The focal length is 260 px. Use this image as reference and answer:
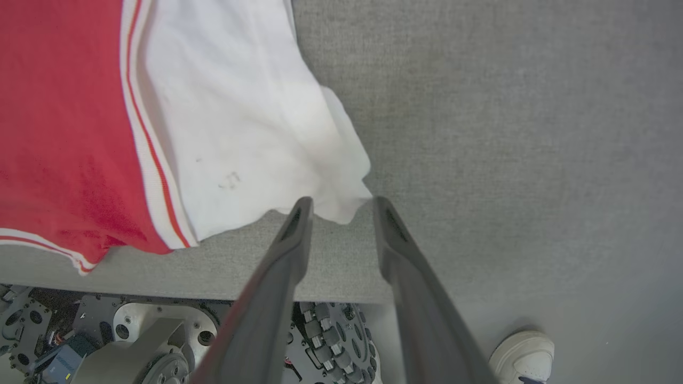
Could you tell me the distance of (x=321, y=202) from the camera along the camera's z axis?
5.82 inches

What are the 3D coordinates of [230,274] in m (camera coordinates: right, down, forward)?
(-0.072, 0.057, 0.170)

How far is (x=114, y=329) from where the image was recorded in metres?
0.415

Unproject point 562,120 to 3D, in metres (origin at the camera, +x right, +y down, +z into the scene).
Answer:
(0.114, -0.035, 0.129)

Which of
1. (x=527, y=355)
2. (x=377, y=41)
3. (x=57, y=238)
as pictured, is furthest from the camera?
(x=527, y=355)

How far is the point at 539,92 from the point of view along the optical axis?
0.412 ft

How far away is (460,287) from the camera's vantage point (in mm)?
161

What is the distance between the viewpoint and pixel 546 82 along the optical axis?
0.408 feet

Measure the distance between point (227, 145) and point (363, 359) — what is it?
0.392 m

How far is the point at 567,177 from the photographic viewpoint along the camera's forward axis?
0.137m

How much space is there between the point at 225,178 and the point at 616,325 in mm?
875

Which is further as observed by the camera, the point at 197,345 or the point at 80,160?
the point at 197,345

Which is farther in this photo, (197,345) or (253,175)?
(197,345)

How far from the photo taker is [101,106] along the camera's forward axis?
5.10 inches

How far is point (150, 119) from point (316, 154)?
0.085m

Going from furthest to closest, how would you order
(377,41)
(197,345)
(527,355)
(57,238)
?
(527,355)
(197,345)
(57,238)
(377,41)

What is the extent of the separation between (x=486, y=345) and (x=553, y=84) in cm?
65.9

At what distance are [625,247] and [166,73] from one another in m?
0.274

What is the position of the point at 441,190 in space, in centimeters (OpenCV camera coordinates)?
(5.5, 0.1, 14.1)

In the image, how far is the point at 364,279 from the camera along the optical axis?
0.169m

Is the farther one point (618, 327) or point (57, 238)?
point (618, 327)

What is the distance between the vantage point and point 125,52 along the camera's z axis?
0.394 ft

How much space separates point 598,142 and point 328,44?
5.85 inches
